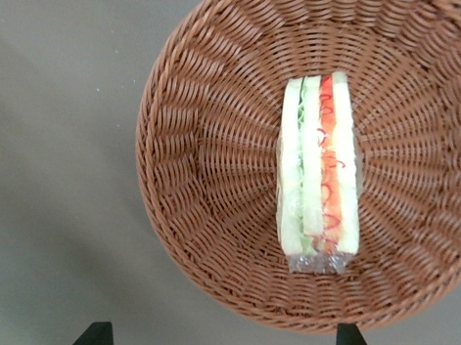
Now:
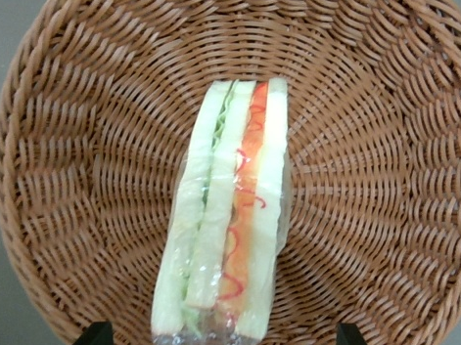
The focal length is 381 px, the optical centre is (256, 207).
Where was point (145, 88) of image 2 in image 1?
[234, 90]
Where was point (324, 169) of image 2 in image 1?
[378, 136]
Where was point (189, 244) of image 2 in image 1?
[299, 196]
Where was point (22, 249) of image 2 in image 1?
[162, 219]
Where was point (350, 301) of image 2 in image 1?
[407, 238]
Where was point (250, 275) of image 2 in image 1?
[342, 212]
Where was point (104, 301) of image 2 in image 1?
[218, 255]
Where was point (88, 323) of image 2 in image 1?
[212, 271]
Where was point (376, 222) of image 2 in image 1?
[422, 174]
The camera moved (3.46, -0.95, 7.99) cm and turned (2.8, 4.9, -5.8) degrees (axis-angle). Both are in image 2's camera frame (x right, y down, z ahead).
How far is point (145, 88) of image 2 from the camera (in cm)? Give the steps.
Same point in image 1: (234, 90)
Lens distortion: small
Corrected for the turn = (234, 90) rotated by (-2.8, -4.9, 5.8) degrees = (213, 106)
Shift in x = 213 - 145 = 68 px
Pixels from centre = 213 - 256 = -43 px
Depth = (focal length * move right - pixels from centre * move ahead) / shift = (381 * 3.46 - (-43) * 7.99) / 68 = (1318.26 - (-343.57)) / 68 = 1661.83 / 68 = 24.4 cm
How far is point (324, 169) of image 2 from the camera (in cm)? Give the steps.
Same point in image 1: (378, 136)
Lens distortion: small
Corrected for the turn = (378, 136) rotated by (-2.8, -4.9, 5.8) degrees = (348, 167)
Shift in x = 348 - 324 = 24 px
Pixels from centre = 348 - 256 = 92 px
Depth = (focal length * move right - pixels from centre * move ahead) / shift = (381 * 3.46 - 92 * 7.99) / 24 = (1318.26 - 735.08) / 24 = 583.18 / 24 = 24.3 cm
